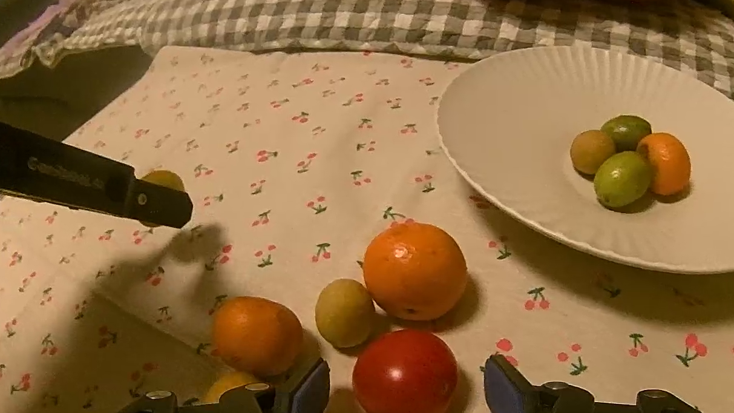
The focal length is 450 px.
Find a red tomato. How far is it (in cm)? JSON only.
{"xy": [406, 375], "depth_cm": 12.6}
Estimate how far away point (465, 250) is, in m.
0.21
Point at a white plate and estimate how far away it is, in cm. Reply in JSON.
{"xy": [510, 116], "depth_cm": 25.4}
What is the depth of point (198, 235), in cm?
23.6
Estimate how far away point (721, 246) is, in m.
0.17
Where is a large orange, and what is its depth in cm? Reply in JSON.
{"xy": [258, 335], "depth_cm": 15.5}
